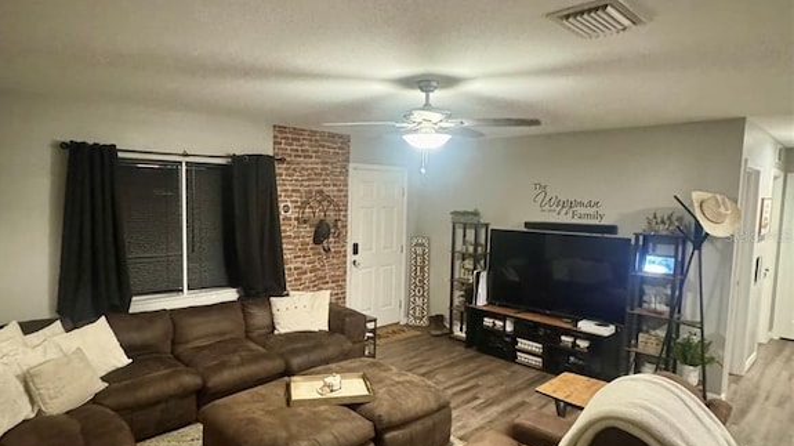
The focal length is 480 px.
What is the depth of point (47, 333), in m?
3.311
